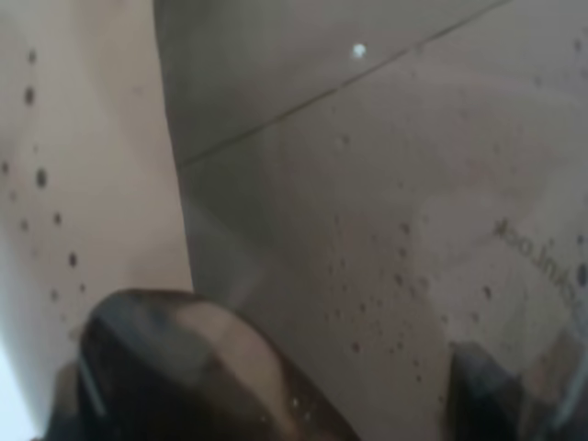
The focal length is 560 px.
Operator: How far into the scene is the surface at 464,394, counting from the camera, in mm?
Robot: roughly 106 millimeters
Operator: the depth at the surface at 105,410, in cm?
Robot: roughly 9.2 centimeters
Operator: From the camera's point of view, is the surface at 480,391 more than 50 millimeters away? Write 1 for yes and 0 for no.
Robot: 1
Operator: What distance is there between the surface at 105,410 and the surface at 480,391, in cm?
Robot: roughly 6.4 centimeters
